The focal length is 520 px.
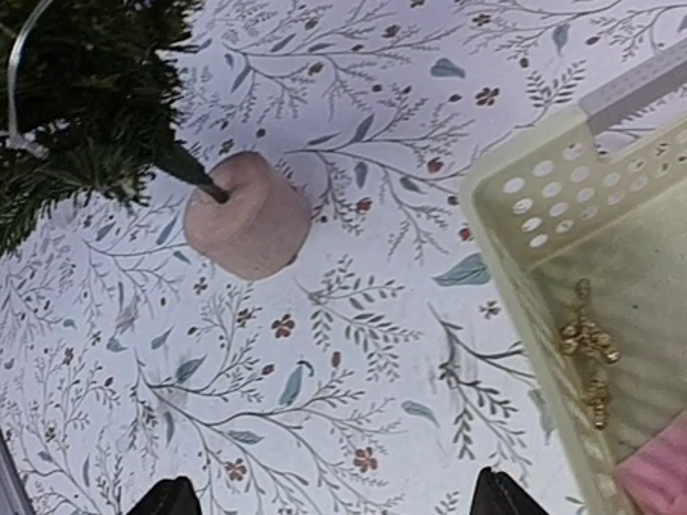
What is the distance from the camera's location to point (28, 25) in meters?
0.14

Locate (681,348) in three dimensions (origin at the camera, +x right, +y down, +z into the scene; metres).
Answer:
(0.154, 0.043, 0.202)

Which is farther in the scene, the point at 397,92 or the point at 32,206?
the point at 397,92

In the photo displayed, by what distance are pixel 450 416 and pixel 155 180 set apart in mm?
373

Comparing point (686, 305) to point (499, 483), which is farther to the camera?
point (686, 305)

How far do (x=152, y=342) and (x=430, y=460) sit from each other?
0.799 feet

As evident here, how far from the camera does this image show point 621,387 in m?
0.21

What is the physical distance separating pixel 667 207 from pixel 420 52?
22.3 centimetres

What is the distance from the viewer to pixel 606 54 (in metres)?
0.29

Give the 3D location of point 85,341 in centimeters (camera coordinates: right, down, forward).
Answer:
(-23.9, 7.9, 44.2)

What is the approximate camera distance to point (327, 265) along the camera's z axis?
13.14 inches

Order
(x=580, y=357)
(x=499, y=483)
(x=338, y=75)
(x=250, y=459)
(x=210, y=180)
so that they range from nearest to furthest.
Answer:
1. (x=499, y=483)
2. (x=580, y=357)
3. (x=250, y=459)
4. (x=210, y=180)
5. (x=338, y=75)

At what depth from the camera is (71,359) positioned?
1.446 ft

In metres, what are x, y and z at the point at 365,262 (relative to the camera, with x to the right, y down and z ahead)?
(0.014, 0.003, 0.319)

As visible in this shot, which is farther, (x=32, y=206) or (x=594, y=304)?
(x=594, y=304)

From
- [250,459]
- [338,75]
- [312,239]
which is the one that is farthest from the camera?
[338,75]

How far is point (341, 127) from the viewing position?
38.4 centimetres

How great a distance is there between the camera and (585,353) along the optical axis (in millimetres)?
220

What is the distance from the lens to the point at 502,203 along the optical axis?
21.6cm

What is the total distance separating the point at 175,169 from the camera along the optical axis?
0.30 metres

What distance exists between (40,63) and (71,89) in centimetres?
2.6

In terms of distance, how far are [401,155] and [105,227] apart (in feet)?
1.09

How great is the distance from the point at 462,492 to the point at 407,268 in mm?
130
